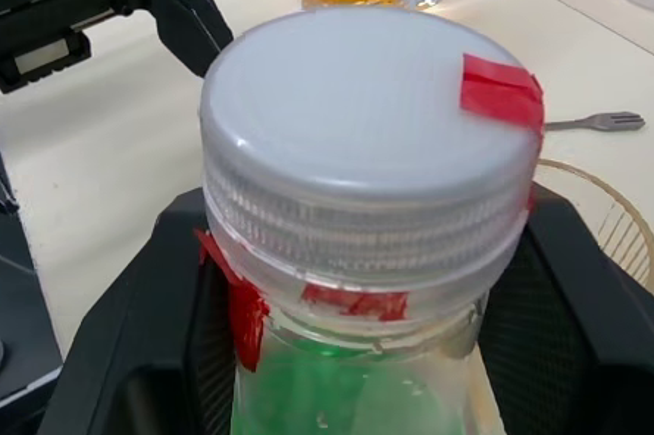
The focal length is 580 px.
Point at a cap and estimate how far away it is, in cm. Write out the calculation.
Position in the image: (368, 128)
Edges: (205, 163), (534, 163)
Size in the image = 534 - 205 = 329 px
Real size: about 3.4 cm
Depth = focal length * real size / size in the image = 580 * 3.4 / 329 = 6.0 cm
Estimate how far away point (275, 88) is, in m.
0.063
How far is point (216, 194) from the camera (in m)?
0.062
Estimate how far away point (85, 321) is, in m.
0.062
